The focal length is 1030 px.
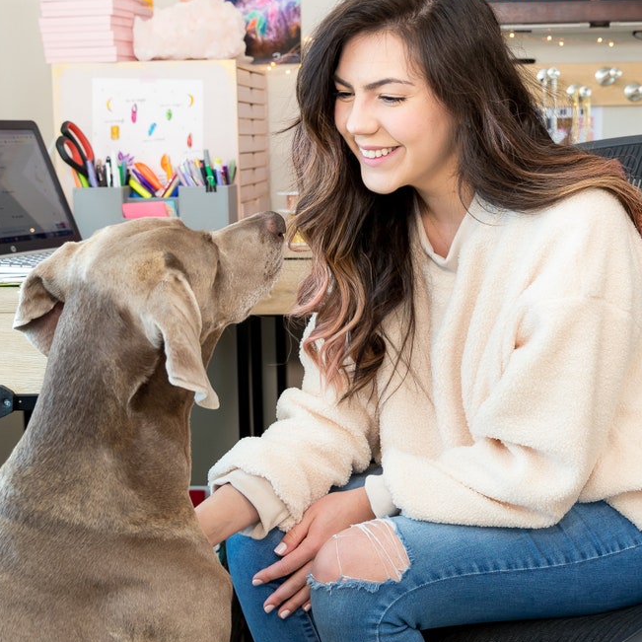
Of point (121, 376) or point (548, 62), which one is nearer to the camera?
point (121, 376)

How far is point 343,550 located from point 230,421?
1511mm

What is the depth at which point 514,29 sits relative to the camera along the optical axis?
2.21 metres

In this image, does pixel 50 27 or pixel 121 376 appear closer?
pixel 121 376

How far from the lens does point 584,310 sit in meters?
1.15

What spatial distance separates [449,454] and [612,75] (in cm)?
139

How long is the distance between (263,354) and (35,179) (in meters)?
0.80

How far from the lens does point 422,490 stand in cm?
119

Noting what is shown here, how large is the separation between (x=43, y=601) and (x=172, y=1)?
1720 millimetres

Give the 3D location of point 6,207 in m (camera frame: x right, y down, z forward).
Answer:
(-0.60, -0.22, 1.97)

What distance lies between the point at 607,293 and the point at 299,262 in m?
0.71

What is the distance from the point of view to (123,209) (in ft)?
6.73

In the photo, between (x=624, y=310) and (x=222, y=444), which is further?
(x=222, y=444)

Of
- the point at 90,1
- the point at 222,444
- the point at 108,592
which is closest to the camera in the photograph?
the point at 108,592

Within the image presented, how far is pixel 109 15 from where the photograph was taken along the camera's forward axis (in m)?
2.08

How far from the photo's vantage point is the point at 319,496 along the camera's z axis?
1343 mm

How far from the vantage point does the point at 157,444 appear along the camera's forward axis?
1135 mm

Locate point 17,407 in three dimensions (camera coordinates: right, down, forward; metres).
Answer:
(-0.43, 0.12, 1.46)

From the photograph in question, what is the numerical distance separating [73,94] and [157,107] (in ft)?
0.58

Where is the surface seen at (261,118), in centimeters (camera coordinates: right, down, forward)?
(-14, -47, 241)

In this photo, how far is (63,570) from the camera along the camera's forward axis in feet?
3.38

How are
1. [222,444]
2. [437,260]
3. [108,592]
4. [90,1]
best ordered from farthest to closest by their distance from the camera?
[222,444] > [90,1] > [437,260] > [108,592]

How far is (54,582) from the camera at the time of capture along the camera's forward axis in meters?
1.02
